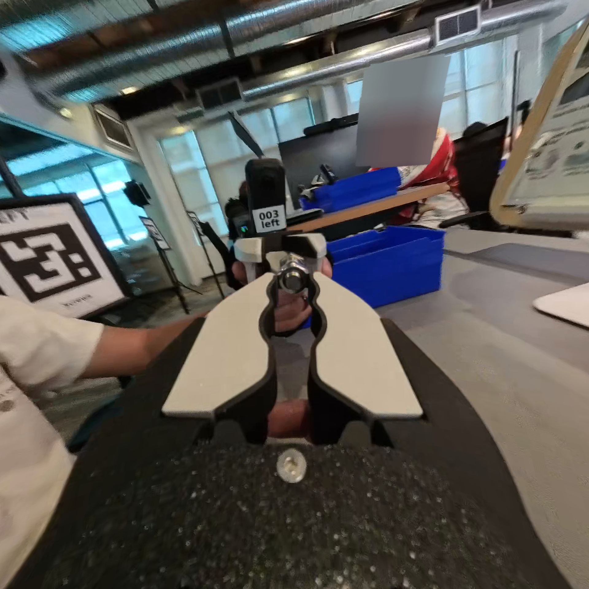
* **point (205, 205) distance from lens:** 4915 millimeters
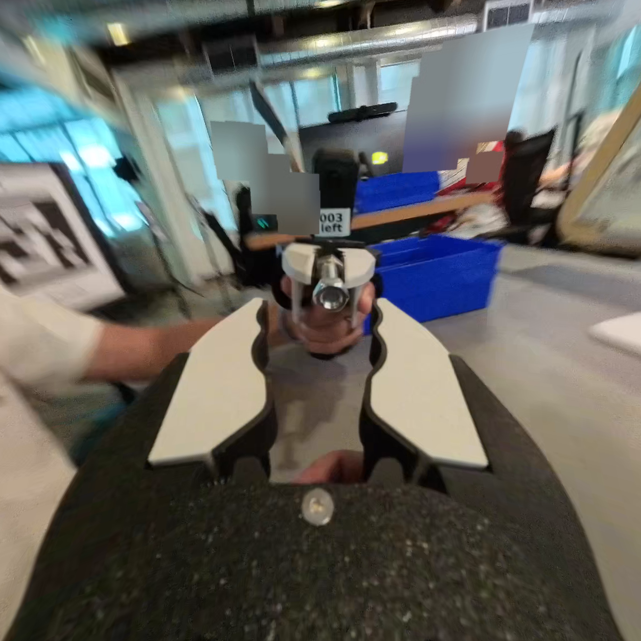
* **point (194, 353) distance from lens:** 90 millimeters
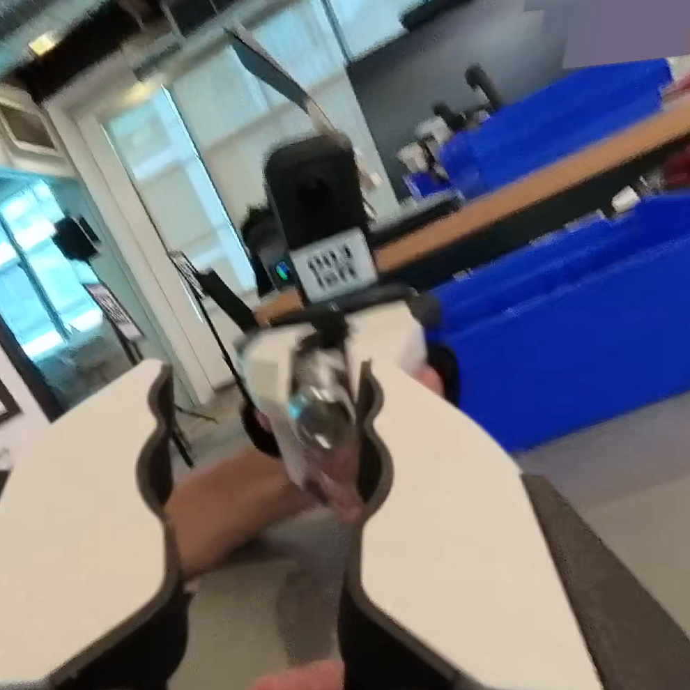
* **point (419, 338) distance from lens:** 213 millimeters
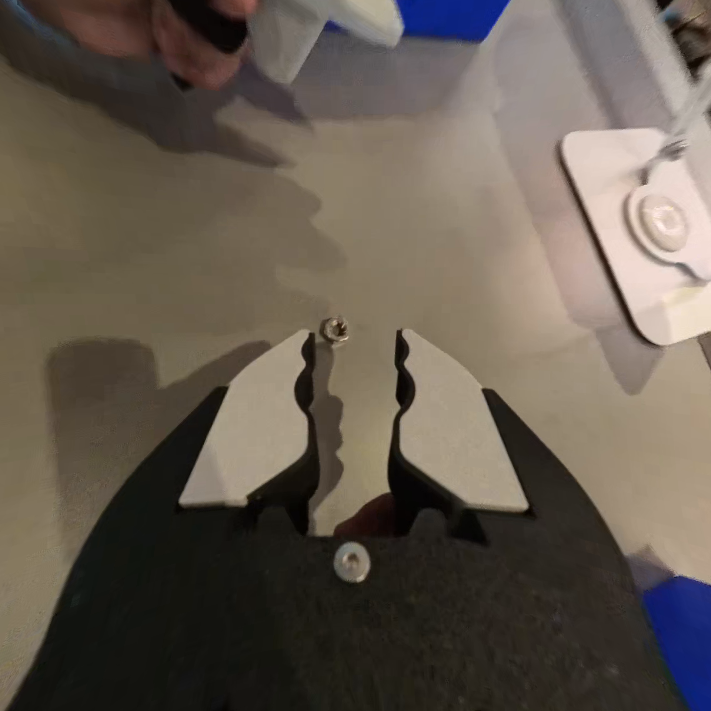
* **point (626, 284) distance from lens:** 275 millimeters
